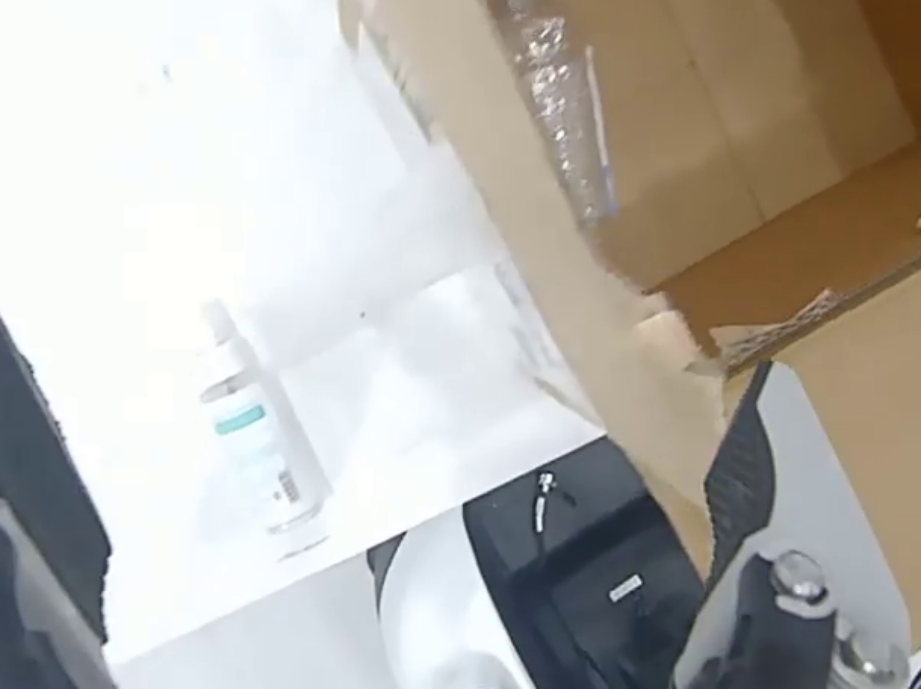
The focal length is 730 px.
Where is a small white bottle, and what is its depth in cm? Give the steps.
Position in the image: (263, 438)
Edge pixels: (207, 328), (303, 520)
Apparent size = sqrt((303 - 207)**2 + (520 - 328)**2) = 215 px
Physical size ~ 12.4 cm
Depth = focal length * physical size / apparent size = 730 * 12.4 / 215 = 42.1 cm
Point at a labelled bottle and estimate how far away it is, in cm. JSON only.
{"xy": [552, 61], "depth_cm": 38.3}
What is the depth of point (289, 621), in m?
1.116
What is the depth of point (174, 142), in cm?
42.6
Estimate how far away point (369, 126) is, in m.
0.433
